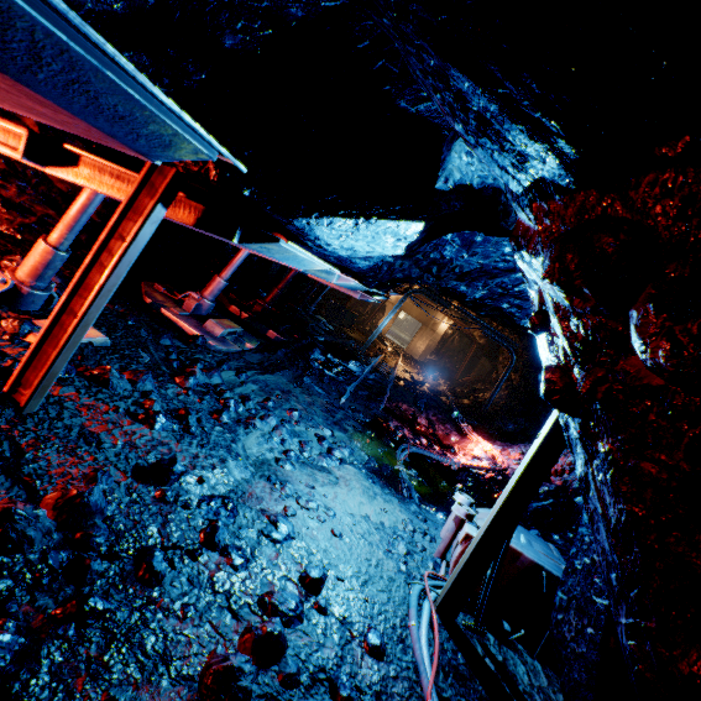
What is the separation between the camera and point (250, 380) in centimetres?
633

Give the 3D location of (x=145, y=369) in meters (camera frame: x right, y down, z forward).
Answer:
(-2.28, 0.20, 4.43)

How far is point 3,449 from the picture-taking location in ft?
8.30

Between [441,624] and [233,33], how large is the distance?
4.58 metres

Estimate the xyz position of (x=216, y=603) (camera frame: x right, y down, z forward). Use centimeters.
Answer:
(-86, 163, 255)

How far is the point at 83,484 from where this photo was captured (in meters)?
2.68

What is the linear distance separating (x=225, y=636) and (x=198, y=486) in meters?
1.24

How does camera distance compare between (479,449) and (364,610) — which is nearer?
(364,610)

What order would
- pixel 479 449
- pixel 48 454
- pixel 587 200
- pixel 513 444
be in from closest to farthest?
pixel 587 200 < pixel 48 454 < pixel 479 449 < pixel 513 444

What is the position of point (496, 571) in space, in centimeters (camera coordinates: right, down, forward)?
(137, 208, 370)

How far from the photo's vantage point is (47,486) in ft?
8.29

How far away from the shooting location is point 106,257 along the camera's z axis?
2.63 m

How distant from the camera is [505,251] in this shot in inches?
269

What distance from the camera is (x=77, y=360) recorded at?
3743 millimetres

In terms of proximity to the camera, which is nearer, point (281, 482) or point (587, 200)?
point (587, 200)

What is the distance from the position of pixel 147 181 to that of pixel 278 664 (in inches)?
123

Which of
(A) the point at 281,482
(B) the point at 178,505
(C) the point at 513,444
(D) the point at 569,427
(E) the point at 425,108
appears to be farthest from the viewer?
(C) the point at 513,444

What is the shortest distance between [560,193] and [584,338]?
1.77 ft

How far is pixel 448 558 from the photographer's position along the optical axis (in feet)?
15.7

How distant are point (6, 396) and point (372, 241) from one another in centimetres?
294

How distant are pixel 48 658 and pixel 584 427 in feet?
8.60

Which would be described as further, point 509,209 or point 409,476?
point 409,476

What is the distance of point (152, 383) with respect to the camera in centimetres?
411
